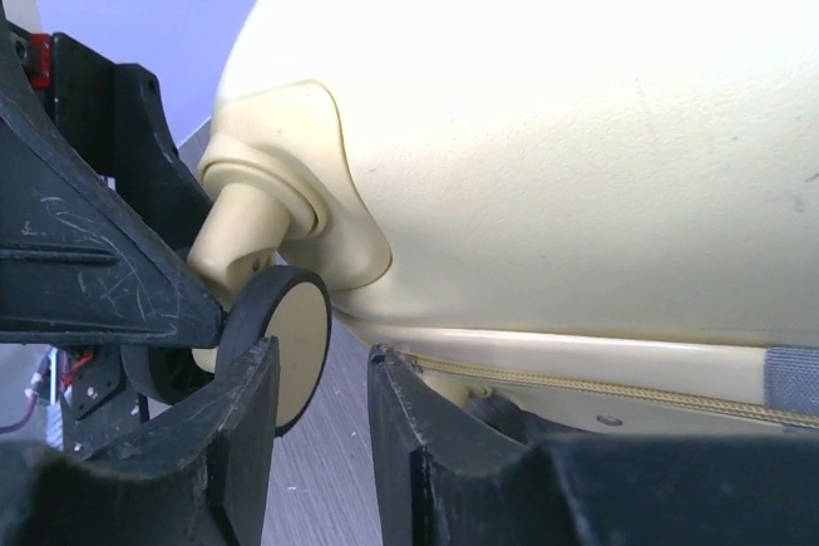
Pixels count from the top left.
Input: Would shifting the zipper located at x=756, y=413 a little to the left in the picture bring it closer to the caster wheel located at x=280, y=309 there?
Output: Yes.
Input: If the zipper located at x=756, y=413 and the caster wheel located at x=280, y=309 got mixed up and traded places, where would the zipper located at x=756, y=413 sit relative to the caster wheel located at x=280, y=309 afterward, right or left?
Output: Left.
